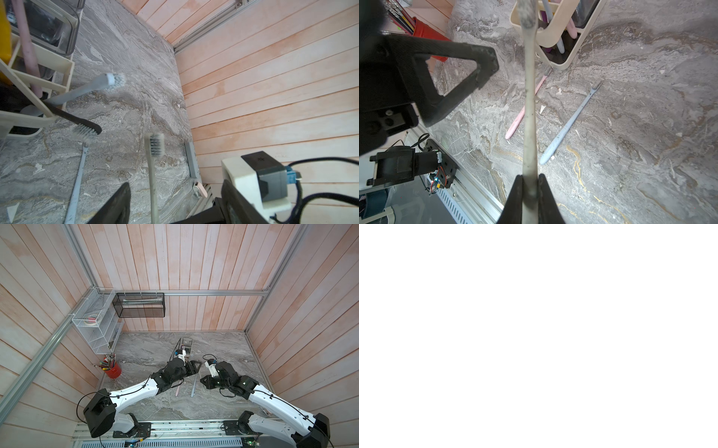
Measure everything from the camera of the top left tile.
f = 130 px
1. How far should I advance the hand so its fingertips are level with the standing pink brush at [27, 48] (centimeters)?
7.6 cm.
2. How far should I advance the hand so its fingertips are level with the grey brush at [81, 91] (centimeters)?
4.6 cm.
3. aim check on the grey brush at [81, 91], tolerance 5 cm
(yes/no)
No.
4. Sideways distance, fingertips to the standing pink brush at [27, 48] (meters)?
Left by 0.146 m.
